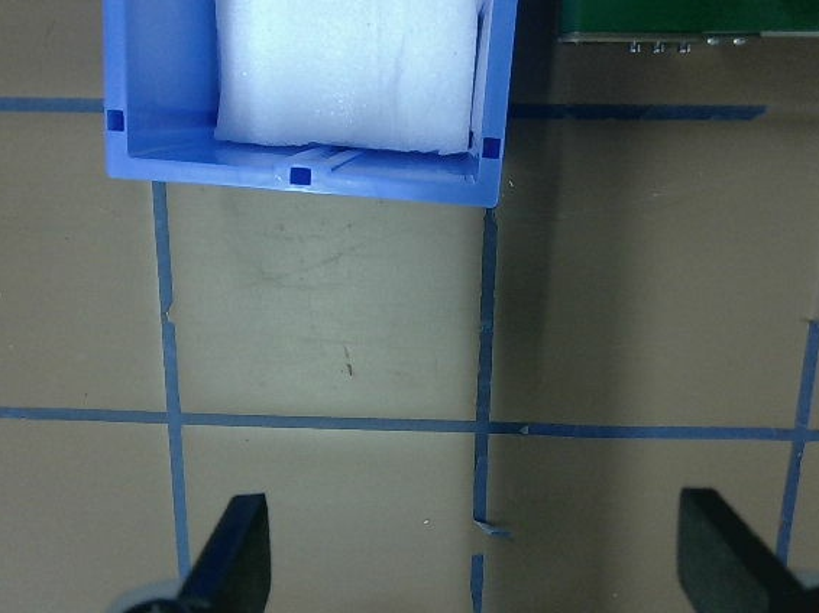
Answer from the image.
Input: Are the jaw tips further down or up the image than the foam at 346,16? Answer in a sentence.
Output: The jaw tips are further down in the image.
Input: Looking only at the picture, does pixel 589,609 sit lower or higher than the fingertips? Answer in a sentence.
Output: Pixel 589,609 is lower in the picture.
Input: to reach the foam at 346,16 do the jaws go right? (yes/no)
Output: no
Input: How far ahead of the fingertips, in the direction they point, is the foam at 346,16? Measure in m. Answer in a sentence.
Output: Moving straight along its axis, the tool tip reaches the level of the foam at 346,16 after 0.283 meters.
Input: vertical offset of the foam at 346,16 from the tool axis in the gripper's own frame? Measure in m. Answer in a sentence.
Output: In the wrist camera image, the vertical offset of the foam at 346,16 from the gripper's pointing line is 0.185 meters up.
